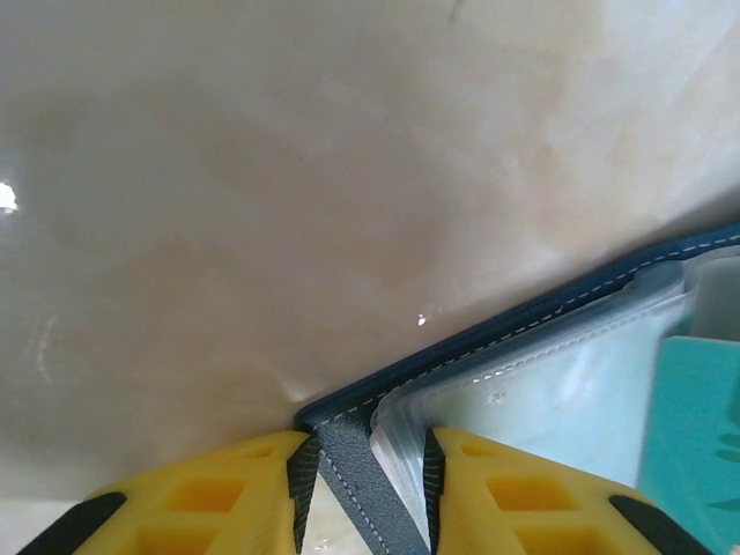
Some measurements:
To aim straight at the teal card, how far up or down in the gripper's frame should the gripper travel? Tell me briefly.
0.017 m down.
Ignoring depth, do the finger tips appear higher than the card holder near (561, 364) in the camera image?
No.
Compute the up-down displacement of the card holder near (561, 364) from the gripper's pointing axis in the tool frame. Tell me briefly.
0.018 m up.
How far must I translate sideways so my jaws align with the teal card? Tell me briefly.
Roughly 0.078 m right.
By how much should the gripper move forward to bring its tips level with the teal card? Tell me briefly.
Looks like 0.009 m.
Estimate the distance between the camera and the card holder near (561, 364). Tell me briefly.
About 0.090 m.
